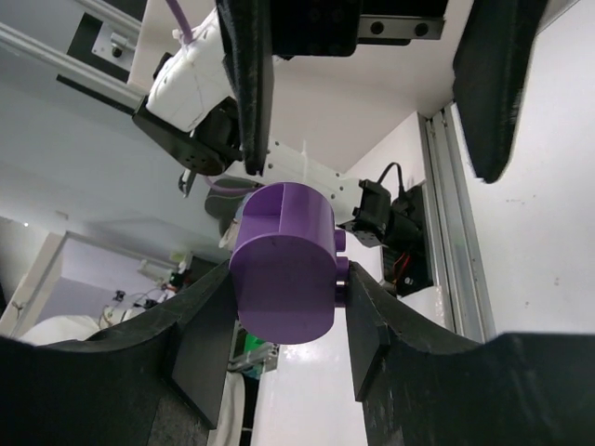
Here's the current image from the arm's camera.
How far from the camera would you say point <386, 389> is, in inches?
2.7 inches
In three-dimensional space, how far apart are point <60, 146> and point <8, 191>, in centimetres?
53.0 centimetres
